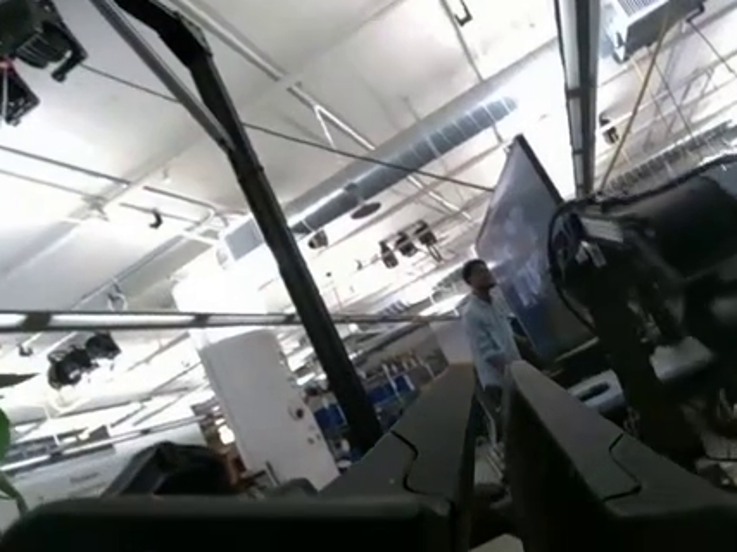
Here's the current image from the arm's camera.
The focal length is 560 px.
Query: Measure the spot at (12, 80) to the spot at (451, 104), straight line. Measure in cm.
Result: 254.4 centimeters
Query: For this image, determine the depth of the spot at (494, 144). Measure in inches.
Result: 186.3 inches
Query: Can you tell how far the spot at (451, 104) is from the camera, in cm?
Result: 394.3 centimeters
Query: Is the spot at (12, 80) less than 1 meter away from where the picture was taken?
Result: No
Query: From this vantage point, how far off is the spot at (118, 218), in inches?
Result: 153.1 inches
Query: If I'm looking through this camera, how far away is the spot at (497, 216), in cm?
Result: 154.8 centimeters
